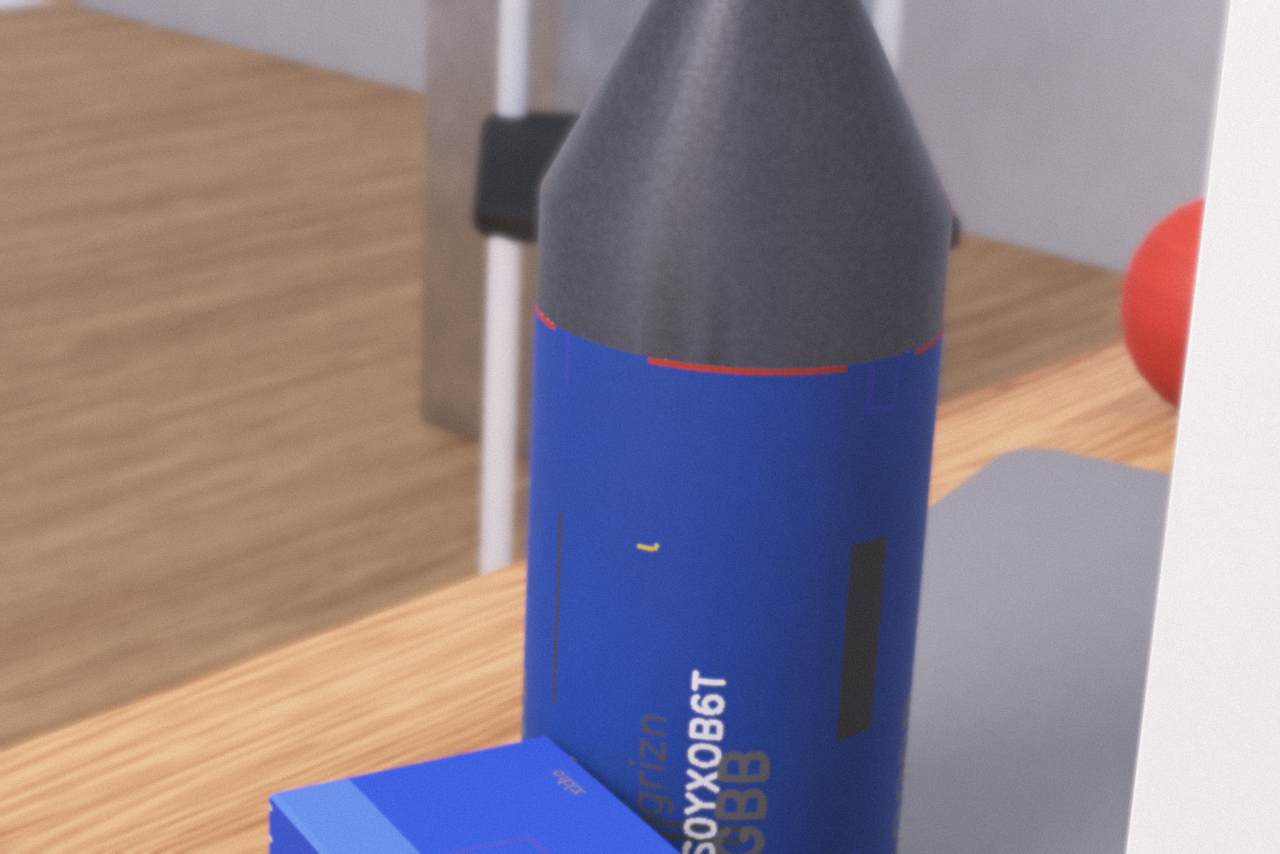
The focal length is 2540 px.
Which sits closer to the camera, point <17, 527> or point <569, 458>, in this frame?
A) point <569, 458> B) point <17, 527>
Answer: A
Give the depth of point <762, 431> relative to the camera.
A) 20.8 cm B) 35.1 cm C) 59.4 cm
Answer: B
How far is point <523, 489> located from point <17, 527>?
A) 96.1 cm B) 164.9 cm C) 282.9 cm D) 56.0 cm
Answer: D
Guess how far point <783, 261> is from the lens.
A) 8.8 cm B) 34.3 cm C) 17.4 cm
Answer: B
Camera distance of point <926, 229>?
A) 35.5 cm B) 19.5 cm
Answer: A
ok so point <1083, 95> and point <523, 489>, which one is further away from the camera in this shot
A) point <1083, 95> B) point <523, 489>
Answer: A
